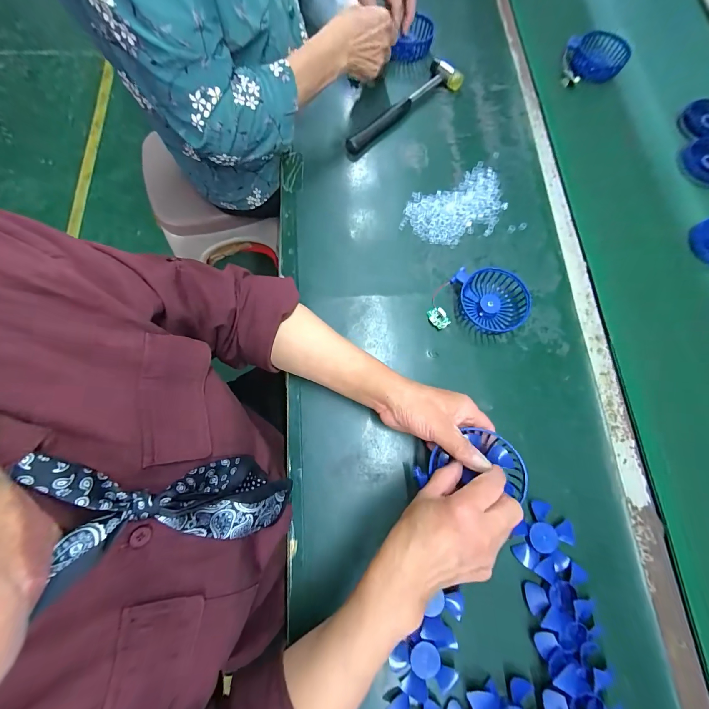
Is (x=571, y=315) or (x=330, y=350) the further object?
(x=571, y=315)

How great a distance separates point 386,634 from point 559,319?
0.422 metres

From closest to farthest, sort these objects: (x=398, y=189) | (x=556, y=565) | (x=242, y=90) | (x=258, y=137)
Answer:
(x=556, y=565), (x=242, y=90), (x=258, y=137), (x=398, y=189)

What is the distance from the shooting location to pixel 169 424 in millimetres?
244

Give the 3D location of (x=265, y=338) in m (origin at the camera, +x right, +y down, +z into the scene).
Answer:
(-0.106, -0.020, 0.373)

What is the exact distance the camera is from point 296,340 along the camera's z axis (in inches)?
14.18

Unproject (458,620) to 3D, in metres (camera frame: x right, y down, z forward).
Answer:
(0.112, 0.287, 0.336)

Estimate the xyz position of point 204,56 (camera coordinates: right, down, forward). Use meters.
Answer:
(-0.170, -0.338, 0.353)

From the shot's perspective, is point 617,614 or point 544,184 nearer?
point 617,614

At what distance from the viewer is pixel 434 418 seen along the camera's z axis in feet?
1.004

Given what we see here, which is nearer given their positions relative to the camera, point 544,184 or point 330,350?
point 330,350

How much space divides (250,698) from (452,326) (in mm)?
433

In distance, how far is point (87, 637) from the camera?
17.2cm

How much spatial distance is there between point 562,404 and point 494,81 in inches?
22.31

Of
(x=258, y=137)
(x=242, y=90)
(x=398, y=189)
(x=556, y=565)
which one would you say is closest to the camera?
(x=556, y=565)

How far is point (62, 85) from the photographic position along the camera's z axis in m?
1.505

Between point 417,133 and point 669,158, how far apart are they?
425 millimetres

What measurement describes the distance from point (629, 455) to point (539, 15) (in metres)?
0.812

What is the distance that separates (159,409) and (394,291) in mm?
324

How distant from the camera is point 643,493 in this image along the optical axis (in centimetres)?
37.6

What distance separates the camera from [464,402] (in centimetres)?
32.8

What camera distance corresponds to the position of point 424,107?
53.7cm

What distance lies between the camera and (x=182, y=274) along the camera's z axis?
0.964ft
